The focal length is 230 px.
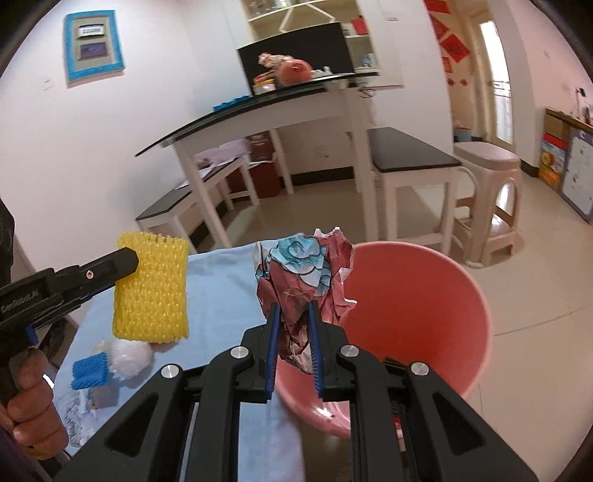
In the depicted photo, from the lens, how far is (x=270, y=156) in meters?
1.686

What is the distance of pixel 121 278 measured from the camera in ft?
0.392

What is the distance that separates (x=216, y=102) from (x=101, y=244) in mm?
1454

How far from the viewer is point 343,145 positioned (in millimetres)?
1675

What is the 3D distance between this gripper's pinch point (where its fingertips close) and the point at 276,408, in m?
0.114

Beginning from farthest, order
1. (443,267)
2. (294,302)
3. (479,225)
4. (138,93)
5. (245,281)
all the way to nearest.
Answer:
(138,93), (479,225), (245,281), (443,267), (294,302)

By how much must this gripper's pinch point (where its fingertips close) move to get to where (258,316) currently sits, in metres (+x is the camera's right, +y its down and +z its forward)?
(-0.046, 0.044, 0.144)

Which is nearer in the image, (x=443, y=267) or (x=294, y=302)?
(x=294, y=302)

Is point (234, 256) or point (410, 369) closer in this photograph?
point (410, 369)

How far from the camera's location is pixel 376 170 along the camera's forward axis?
27.48 inches

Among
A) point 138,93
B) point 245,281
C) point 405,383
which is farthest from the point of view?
point 138,93

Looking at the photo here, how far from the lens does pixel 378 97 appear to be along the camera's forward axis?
1.333m

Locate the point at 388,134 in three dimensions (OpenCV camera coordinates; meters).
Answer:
(0.518, -0.647, 1.068)

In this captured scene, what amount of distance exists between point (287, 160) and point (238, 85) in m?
0.800

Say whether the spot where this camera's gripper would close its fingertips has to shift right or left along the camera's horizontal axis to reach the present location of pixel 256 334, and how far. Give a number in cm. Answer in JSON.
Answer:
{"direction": "left", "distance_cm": 1.8}

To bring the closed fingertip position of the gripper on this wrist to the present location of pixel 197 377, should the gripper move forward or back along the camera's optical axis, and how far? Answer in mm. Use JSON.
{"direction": "back", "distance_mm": 60}

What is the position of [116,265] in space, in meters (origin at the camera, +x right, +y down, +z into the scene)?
(-0.119, 0.009, 0.118)

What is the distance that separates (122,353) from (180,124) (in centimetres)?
166.5

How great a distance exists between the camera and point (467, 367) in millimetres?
144

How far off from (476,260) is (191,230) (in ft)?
5.565

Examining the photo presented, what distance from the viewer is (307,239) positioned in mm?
130

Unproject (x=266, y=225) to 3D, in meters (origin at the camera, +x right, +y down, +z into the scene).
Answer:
(-0.192, -0.175, 1.524)

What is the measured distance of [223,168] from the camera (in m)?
1.360

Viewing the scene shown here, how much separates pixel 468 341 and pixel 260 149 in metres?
1.791

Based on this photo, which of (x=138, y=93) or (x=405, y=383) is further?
(x=138, y=93)

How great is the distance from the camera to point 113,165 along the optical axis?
34.11 inches

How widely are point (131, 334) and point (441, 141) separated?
6.727ft
